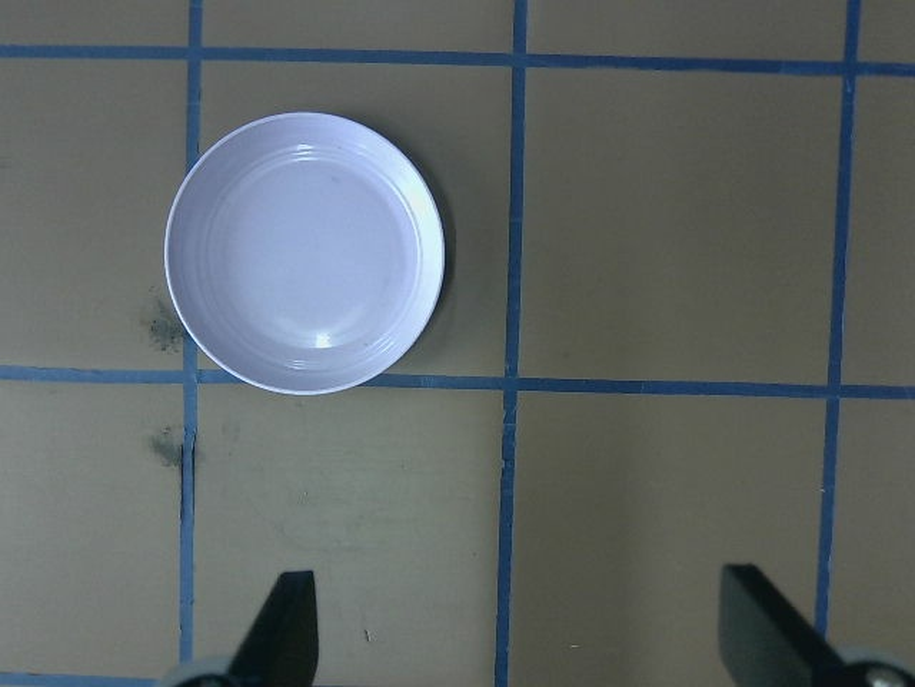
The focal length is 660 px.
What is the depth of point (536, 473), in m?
0.49
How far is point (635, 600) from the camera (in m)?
0.50
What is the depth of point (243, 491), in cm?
49.7
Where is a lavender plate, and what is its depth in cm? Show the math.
Location: (302, 254)
Edge pixels: (304, 112), (304, 394)
Size in pixels = 394 − 112 = 282 px
Real size ≈ 19.8 cm
Distance from the camera = focal length × real size / size in pixels = 660 × 19.8 / 282 = 46.3 cm
